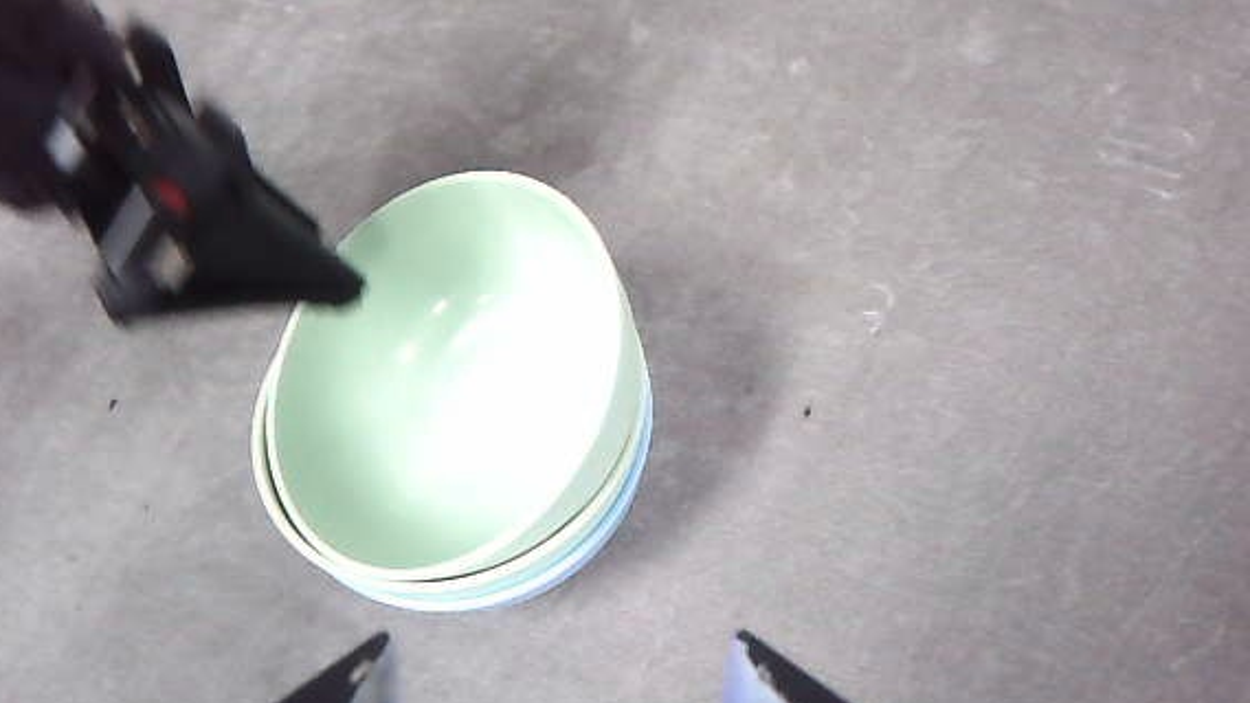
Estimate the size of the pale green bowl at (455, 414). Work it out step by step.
Real size ~ 13.1 cm
Edges: (268, 451), (627, 307)
Size in the image = sqrt((627 - 268)**2 + (451 - 307)**2) = 387 px
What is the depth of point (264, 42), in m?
0.511
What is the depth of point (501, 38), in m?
0.481
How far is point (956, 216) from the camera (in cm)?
39.3
